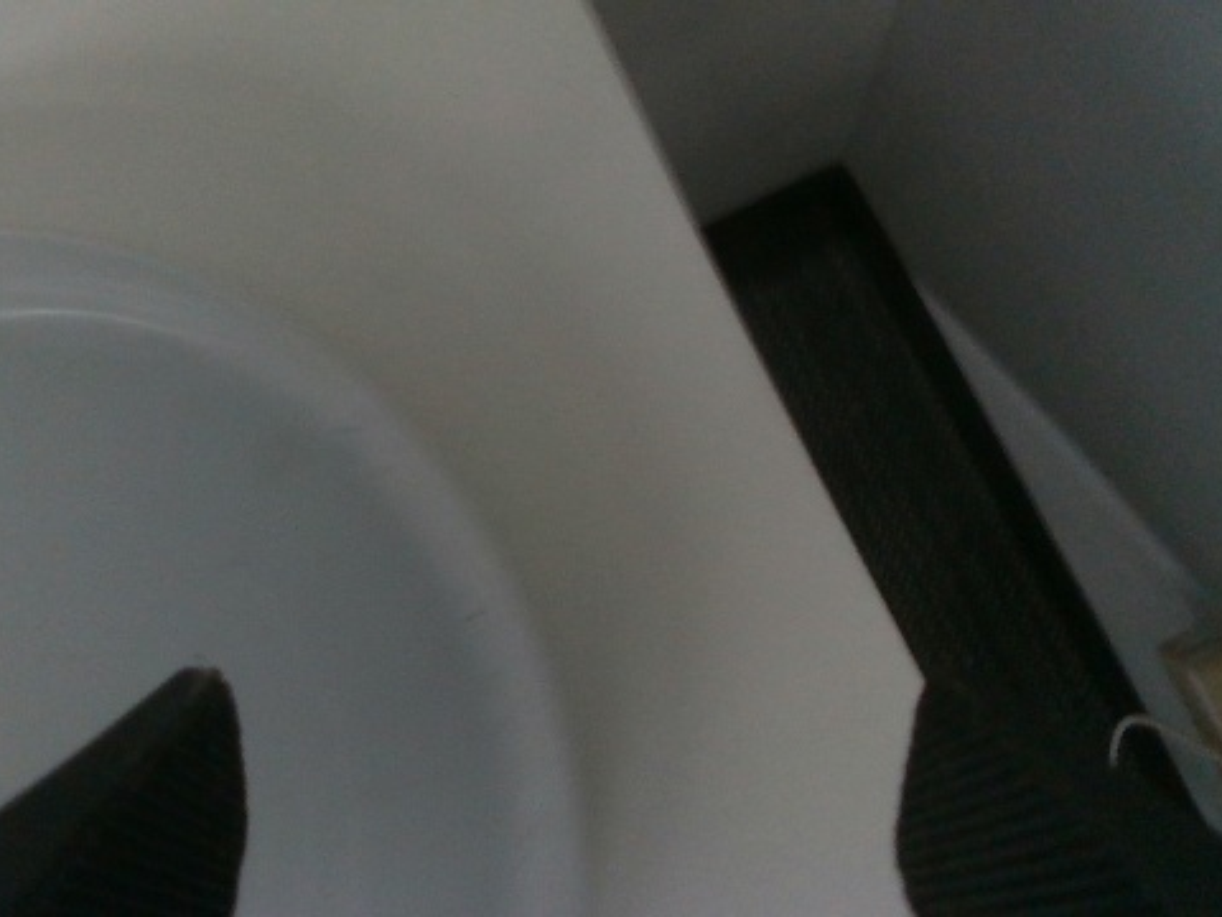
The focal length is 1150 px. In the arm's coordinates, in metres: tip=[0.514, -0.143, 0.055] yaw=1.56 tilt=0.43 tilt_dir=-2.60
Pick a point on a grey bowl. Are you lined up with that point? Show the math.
Grey bowl: at (72, 587)
Where the gripper would land: (635, 671)
Offset right in the picture ≈ -0.091 m
Offset up in the picture ≈ 0.010 m
Picture right, in the arm's axes = (cos(yaw), sin(yaw)) = (cos(1.56), sin(1.56)) = (0.011, 1.000)
Picture up, in the arm's axes = (-sin(yaw), cos(yaw)) = (-1.000, 0.011)
Move = offset right × picture right + offset up × picture up = -0.091 × (0.011, 1.000) + 0.010 × (-1.000, 0.011) = (-0.011, -0.091) m
New position = tip + move = (0.514, -0.143) + (-0.011, -0.091) = (0.503, -0.234) m
Length of the move = √((-0.011)² + (-0.091)²) = 0.092 m
Lined up (within 0.02 m)? 0.092 ≥ 0.02, so no
